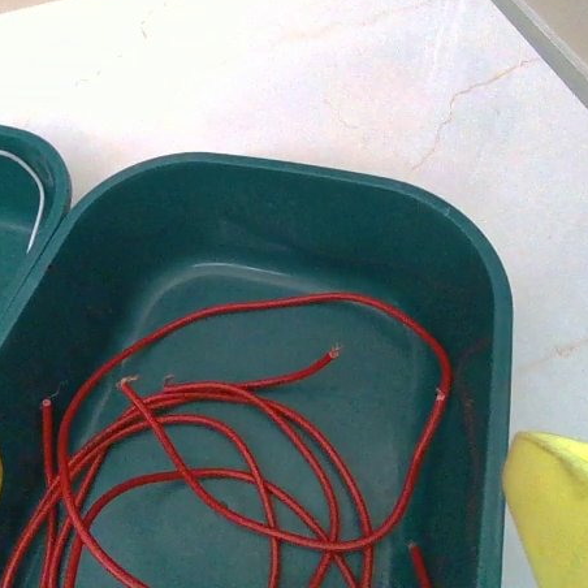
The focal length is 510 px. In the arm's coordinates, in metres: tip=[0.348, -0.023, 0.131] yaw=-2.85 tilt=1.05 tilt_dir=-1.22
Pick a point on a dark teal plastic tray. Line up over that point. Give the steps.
Dark teal plastic tray: pixel (185, 233)
Spot straight below the gripper: (281, 530)
Error right in the picture ≈ -0.040 m
Error up in the picture ≈ 0.124 m
Picture right, in the arm's axes = (cos(yaw), sin(yaw)) = (cos(-2.85), sin(-2.85)) = (-0.958, -0.287)
Picture up, in the arm's axes = (-sin(yaw), cos(yaw)) = (0.287, -0.958)
Move = error right × picture right + error up × picture up = -0.040 × (-0.958, -0.287) + 0.124 × (0.287, -0.958) = (0.074, -0.107) m
Target = tip + move = (0.348, -0.023) + (0.074, -0.107) = (0.422, -0.130) m
Length of the move = √(0.074² + (-0.107)²) = 0.130 m
Lined up before moving (within 0.02 m)? 0.130 ≥ 0.02, so no
